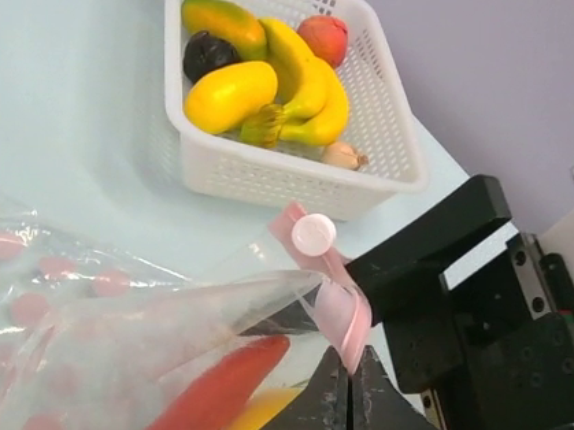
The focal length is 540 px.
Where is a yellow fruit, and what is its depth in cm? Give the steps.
Location: (229, 95)
Edge pixels: (215, 72), (246, 117)
Span in the image = sqrt((246 - 215)**2 + (117 - 72)**2) = 55 px
True span ~ 5.2 cm
Distance from the camera = focal length * true span / span in the image = 540 * 5.2 / 55 = 51.1 cm
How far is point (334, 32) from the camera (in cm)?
65.3
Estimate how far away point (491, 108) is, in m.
0.765
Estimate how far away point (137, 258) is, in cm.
44.9
